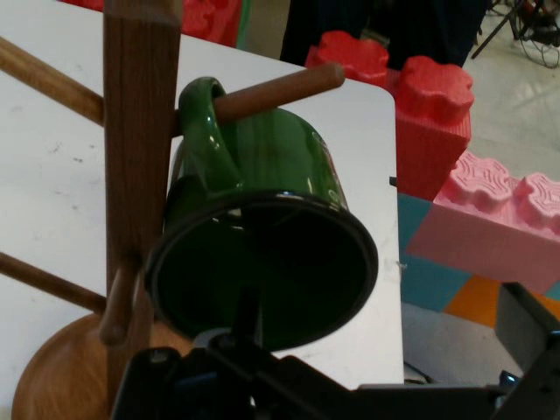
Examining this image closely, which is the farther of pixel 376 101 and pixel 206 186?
pixel 376 101

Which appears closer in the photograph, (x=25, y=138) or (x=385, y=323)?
(x=385, y=323)

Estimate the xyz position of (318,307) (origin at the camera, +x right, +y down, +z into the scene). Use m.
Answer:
(0.017, 0.043, 0.233)

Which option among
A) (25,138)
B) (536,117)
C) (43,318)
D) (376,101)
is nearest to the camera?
(43,318)

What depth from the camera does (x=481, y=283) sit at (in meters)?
1.135

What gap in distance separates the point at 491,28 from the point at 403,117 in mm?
1846

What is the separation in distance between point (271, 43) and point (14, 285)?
1.582m

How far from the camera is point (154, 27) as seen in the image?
0.508 ft

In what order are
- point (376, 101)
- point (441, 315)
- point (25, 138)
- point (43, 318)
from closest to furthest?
point (43, 318) → point (25, 138) → point (376, 101) → point (441, 315)

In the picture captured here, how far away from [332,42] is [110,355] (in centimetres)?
69.3

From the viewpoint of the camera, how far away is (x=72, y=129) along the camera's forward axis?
560 mm

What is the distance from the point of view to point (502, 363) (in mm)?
1212

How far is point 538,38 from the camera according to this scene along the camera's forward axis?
237.4 cm

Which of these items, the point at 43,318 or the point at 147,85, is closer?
the point at 147,85

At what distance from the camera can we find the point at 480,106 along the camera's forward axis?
6.351ft

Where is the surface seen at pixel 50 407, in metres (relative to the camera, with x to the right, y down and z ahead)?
(-0.158, 0.136, 0.366)

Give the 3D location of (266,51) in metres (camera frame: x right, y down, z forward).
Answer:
(-0.048, -0.545, 1.823)

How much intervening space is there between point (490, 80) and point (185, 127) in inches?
83.64

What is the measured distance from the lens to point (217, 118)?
0.613 feet

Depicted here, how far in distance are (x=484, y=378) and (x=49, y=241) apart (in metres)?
1.022

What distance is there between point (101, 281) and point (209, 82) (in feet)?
0.999

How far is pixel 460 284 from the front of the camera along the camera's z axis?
1.153 metres

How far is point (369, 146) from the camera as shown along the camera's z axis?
64.4cm
